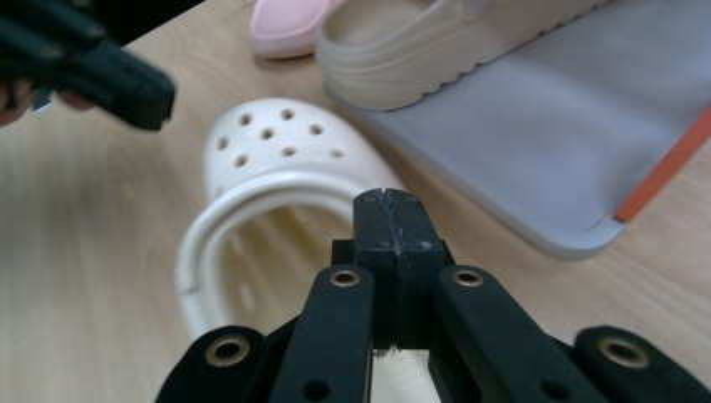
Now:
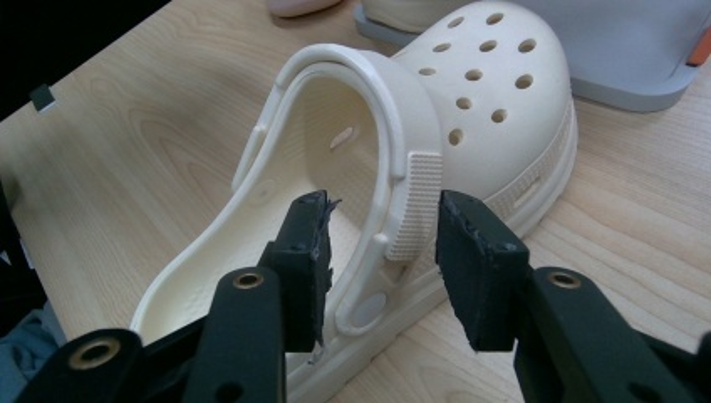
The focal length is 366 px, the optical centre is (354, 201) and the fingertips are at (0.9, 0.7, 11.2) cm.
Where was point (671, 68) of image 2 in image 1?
[596, 218]
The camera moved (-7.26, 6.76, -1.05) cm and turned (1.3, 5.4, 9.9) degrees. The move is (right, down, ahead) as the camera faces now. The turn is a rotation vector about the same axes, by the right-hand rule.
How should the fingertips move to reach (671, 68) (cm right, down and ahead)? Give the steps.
In image 1: (596, 218)
Lens distortion: small
Without the rotation = (596, 218) rotated by (-1.3, -5.4, -9.9) degrees = (549, 188)
Parallax in x = 549 - 671 = -122 px
Pixels from centre = 549 - 354 = 195 px
Depth = (focal length * move right - pixels from centre * move ahead) / parallax = (366 * (-7.26) - 195 * (-1.05)) / (-122) = (-2657.16 - (-204.75)) / (-122) = -2452.41 / (-122) = 20.1 cm
Right of the camera: about 17.6 cm
Down from the camera: about -7.4 cm
From the fingertips = (right, down, depth) - fingertips = (17.6, -7.4, 20.1) - (0.9, 0.7, 11.2) = (16.7, -8.1, 8.9) cm
Between the fingers? no
